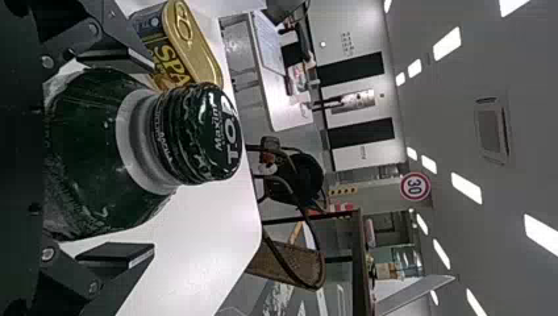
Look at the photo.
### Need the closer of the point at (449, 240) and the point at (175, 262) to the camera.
The point at (175, 262)

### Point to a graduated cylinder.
No graduated cylinder in this image

